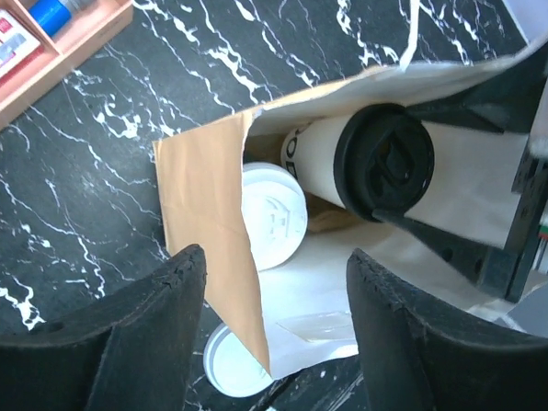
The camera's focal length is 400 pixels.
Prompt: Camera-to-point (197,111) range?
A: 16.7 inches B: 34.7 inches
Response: A

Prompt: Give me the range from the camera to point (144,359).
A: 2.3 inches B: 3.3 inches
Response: B

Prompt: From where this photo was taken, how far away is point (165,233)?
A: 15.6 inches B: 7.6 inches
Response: A

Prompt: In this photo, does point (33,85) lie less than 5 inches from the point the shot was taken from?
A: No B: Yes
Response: A

